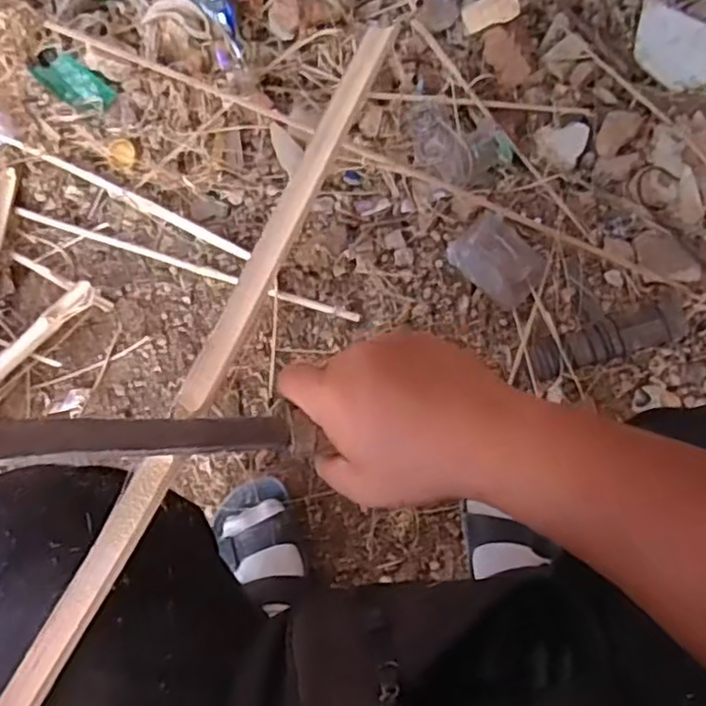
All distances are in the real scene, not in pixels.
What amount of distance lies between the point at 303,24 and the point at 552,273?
1.617 feet

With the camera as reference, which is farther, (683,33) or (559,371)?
(683,33)

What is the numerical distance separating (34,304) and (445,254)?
1.805 ft

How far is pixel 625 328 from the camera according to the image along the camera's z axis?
82.8 centimetres

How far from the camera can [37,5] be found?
954mm

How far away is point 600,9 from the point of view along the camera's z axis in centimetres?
103.5

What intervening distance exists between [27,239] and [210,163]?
269mm

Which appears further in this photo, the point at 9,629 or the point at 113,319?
the point at 113,319

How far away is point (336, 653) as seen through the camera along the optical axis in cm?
33.7

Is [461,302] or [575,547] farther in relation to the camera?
[461,302]

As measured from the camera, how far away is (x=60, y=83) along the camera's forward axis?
3.068 ft

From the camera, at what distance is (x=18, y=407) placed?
84.1 cm

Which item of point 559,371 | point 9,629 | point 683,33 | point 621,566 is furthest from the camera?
point 683,33

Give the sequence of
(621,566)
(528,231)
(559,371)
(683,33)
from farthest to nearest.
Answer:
(683,33)
(528,231)
(559,371)
(621,566)

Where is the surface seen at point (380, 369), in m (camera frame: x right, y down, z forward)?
(0.014, 0.009, 0.340)

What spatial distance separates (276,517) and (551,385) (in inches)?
14.69

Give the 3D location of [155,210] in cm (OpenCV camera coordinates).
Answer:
(-26.9, -19.4, 91.8)

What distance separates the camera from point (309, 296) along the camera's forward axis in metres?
0.879

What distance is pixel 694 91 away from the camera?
0.964 metres

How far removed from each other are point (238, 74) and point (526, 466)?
0.792 m

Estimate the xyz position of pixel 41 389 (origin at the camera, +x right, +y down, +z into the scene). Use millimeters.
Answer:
(-392, 47, 848)

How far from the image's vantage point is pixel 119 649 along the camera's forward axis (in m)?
0.351

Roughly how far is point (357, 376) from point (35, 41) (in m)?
0.871
